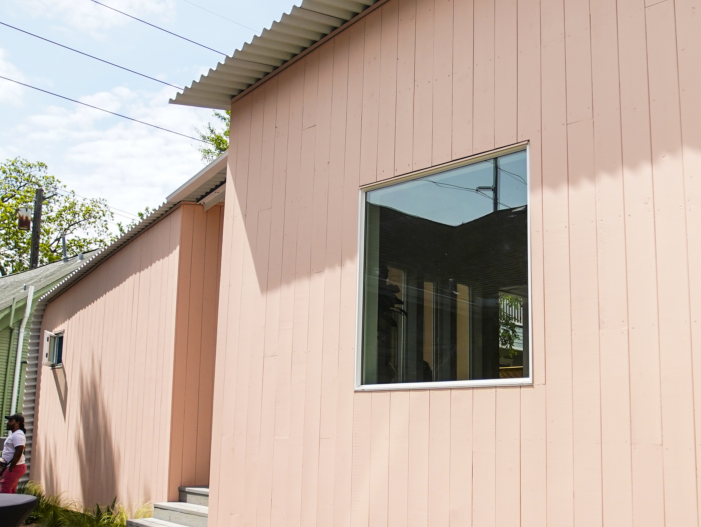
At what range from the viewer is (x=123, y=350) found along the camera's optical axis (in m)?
8.98

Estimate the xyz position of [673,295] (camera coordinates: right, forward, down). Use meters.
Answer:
(1.42, 3.26, 0.14)

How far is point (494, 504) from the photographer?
3.77 m

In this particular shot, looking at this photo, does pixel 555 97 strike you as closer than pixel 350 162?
Yes

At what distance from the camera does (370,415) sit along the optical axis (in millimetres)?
4531

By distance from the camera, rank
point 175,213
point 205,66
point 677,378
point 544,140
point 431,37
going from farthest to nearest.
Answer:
point 175,213, point 205,66, point 431,37, point 544,140, point 677,378

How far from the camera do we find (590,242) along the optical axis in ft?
11.9

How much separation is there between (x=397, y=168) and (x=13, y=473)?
301 inches

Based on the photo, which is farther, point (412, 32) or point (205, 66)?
point (205, 66)

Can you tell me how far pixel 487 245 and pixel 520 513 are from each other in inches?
56.6

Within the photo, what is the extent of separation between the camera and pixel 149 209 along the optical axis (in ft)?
102

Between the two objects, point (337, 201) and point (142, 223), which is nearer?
point (337, 201)

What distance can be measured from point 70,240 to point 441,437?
31003 millimetres

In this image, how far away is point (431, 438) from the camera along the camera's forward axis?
415cm

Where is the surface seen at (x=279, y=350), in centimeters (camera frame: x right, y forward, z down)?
(-50, 532, 62)

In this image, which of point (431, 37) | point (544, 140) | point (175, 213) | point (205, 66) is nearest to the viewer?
point (544, 140)

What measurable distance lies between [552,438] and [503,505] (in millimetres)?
451

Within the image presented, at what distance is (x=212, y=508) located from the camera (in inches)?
222

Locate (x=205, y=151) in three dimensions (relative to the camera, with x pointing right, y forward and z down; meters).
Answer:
(-3.47, 18.31, -2.66)

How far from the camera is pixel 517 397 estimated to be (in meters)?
3.77

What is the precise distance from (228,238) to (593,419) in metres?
3.51

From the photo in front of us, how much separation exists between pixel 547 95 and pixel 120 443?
6596 mm

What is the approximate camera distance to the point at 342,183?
5077 millimetres
